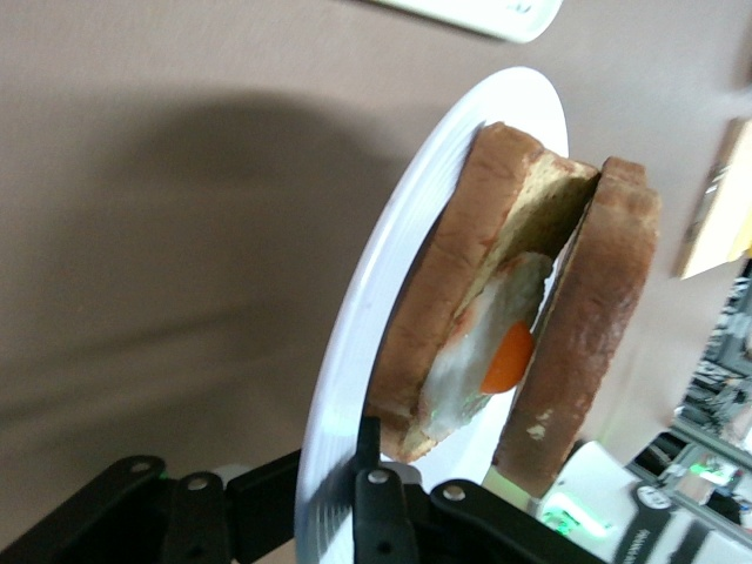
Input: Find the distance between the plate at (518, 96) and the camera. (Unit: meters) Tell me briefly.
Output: The plate at (518, 96) is at a depth of 0.143 meters.
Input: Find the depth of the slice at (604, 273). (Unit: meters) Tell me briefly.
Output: The depth of the slice at (604, 273) is 0.126 meters.
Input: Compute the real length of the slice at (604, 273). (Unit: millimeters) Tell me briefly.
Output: End to end, the slice at (604, 273) spans about 109 millimeters.
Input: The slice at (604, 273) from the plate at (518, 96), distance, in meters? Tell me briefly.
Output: The distance separating the slice at (604, 273) and the plate at (518, 96) is roughly 0.061 meters.
